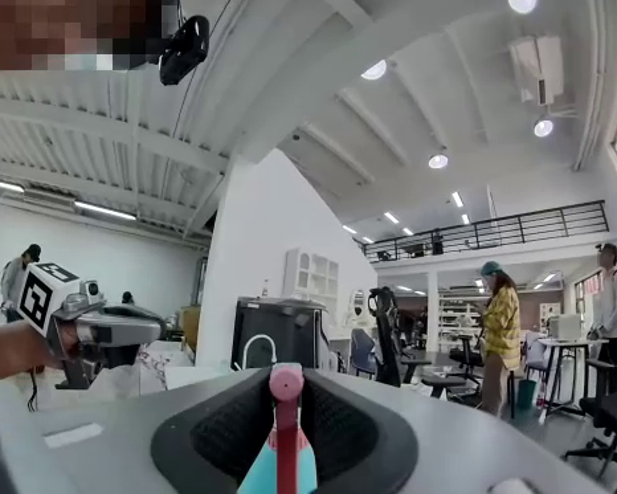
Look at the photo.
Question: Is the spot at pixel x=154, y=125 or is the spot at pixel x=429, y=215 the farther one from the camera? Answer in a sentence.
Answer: The spot at pixel x=429, y=215 lies farther out.

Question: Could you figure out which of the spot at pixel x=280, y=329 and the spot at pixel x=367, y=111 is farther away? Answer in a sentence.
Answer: The spot at pixel x=367, y=111 lies farther out.

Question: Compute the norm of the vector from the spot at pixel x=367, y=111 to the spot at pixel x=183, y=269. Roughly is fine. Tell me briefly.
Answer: About 6.3 metres.

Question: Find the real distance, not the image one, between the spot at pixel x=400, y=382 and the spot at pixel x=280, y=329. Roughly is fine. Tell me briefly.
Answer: About 0.8 metres, straight-line.

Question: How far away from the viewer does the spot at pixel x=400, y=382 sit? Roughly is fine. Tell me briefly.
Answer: Close to 1.0 metres.

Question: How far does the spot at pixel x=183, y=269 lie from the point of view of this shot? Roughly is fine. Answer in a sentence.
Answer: The camera is 4.2 metres from the spot at pixel x=183, y=269.

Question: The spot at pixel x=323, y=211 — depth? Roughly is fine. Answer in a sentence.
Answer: It's roughly 3.9 metres from the lens.

